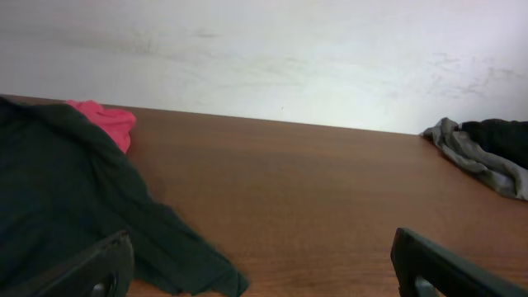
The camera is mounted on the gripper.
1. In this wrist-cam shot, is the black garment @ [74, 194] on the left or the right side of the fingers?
Left
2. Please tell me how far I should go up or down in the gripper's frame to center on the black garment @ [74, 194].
Down 4.1 inches
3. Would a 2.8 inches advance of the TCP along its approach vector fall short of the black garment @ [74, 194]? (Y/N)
Y
